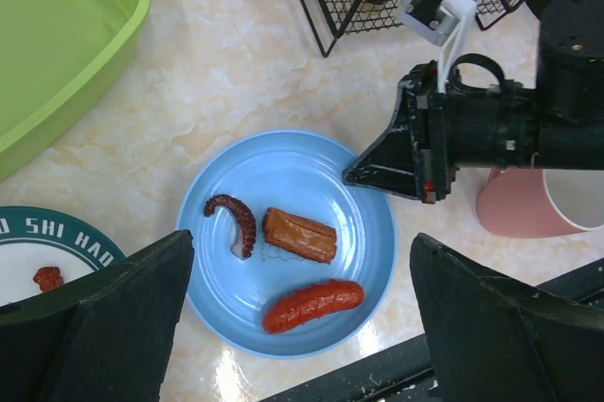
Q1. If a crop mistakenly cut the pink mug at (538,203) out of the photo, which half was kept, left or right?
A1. left

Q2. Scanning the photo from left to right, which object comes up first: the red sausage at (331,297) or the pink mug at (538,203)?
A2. the red sausage

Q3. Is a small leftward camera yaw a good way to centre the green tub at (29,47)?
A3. yes

